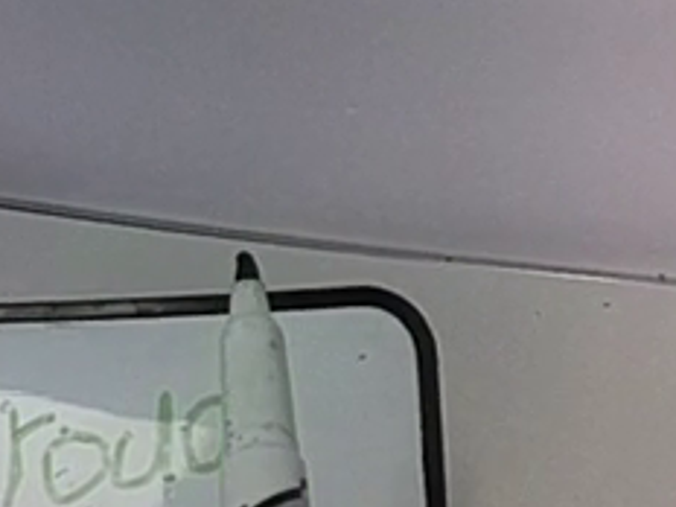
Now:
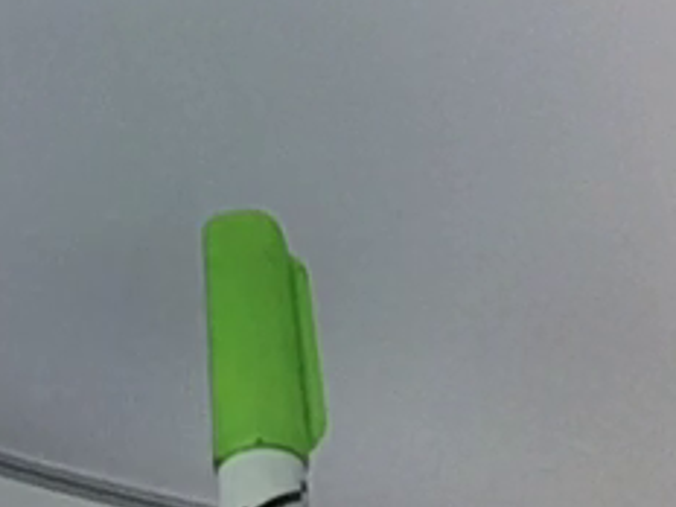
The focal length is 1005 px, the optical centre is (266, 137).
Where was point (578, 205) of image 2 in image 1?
out of view
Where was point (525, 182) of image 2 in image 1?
out of view
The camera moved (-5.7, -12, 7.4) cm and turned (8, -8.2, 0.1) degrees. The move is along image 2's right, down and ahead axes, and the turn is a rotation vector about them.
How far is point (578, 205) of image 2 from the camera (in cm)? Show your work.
In image 1: out of view, so can't triangulate
Estimated depth ~ 58.3 cm
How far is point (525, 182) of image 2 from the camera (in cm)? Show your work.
In image 1: out of view, so can't triangulate
Estimated depth ~ 59.4 cm
